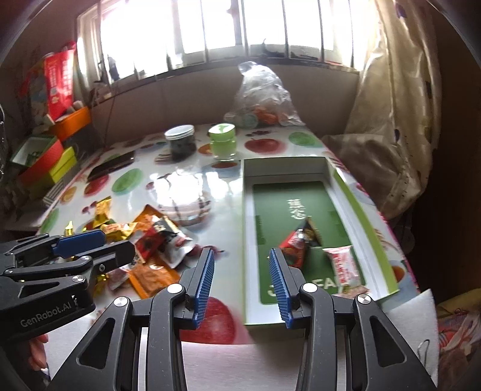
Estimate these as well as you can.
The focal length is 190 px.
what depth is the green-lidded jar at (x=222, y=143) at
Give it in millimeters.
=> 354 mm
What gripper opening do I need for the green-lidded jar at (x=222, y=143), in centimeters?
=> 5.2 cm
